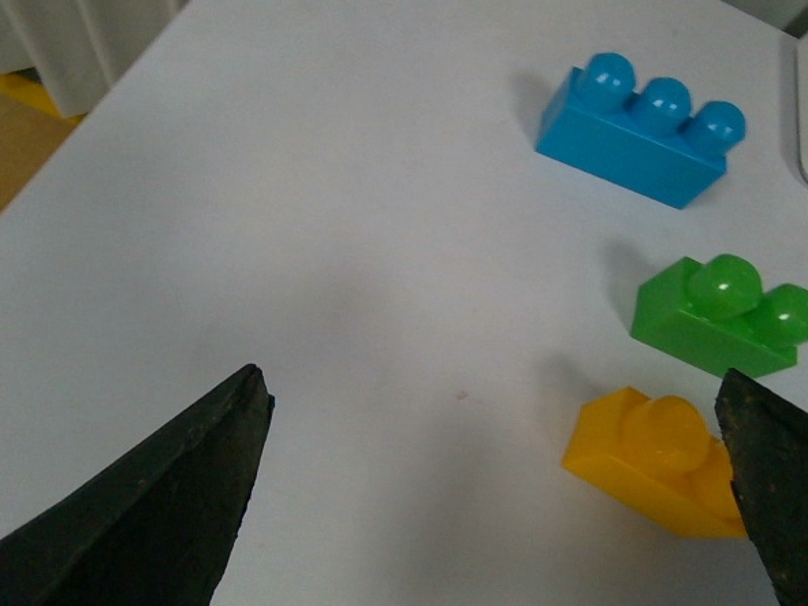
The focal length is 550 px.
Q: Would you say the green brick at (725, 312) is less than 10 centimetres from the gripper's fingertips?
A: no
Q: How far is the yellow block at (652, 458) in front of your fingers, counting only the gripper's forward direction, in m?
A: About 0.054 metres.
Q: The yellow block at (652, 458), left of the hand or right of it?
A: My answer: right.
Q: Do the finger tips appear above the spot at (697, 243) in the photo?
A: No.
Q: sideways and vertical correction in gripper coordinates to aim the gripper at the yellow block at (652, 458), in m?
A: The gripper should go 0.065 metres right and 0.079 metres down.
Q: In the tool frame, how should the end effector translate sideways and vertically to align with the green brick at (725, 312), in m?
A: The sideways and vertical offset from the gripper's axis to the green brick at (725, 312) is 0.114 metres right and 0.059 metres down.
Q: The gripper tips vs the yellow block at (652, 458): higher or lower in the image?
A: In the image, the gripper tips appear higher than the yellow block at (652, 458).
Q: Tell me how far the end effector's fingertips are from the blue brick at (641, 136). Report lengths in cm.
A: approx 21.9 centimetres
